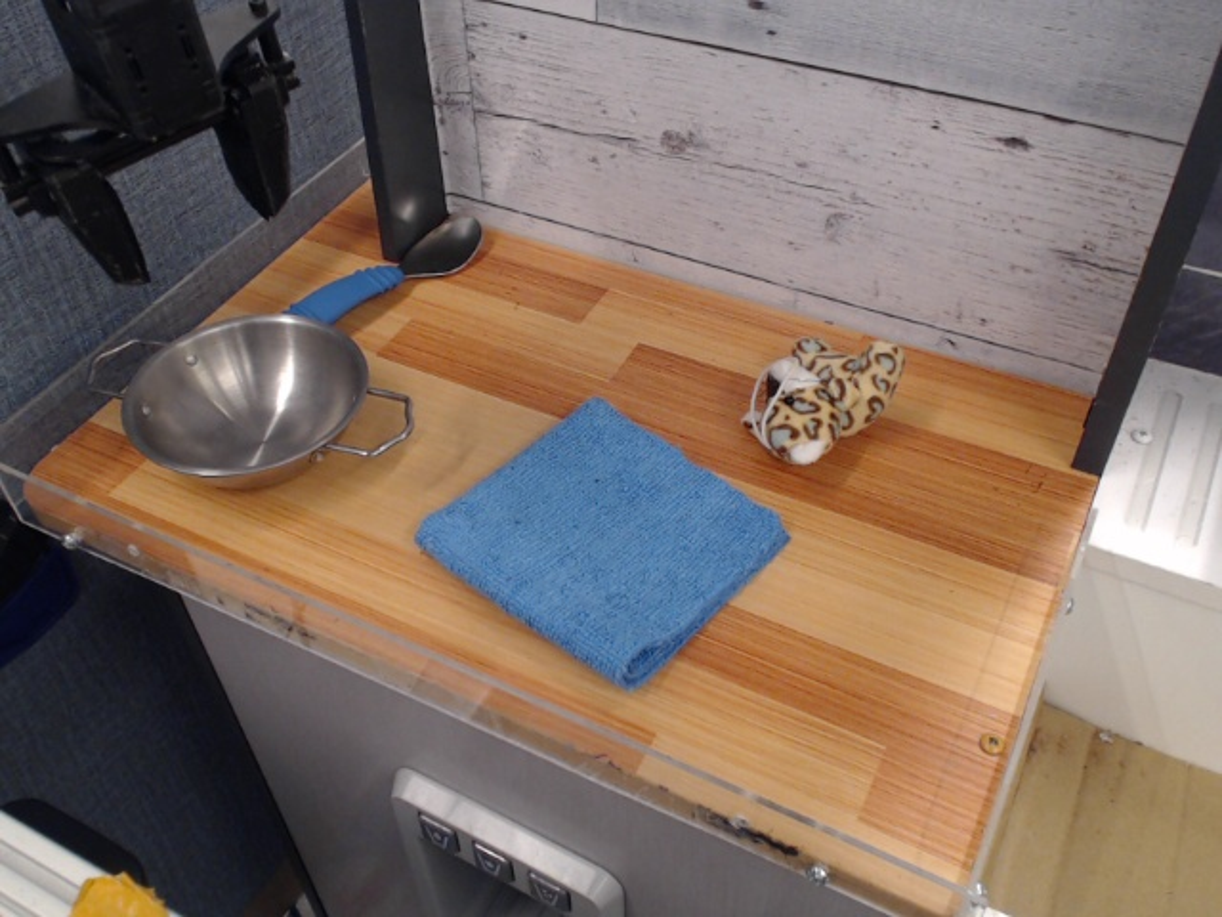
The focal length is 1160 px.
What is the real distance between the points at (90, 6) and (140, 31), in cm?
1.4
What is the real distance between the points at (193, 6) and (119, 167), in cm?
6.7
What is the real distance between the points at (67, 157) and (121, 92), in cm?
3.8
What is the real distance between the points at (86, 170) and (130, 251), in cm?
3.2
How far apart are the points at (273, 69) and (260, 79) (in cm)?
1.2
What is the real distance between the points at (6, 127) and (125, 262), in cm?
5.5
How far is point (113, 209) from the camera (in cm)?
36.3
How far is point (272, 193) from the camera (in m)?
0.401
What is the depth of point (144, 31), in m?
0.317
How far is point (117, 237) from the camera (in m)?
0.370
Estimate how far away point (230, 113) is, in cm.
37.8
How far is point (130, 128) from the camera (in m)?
0.335
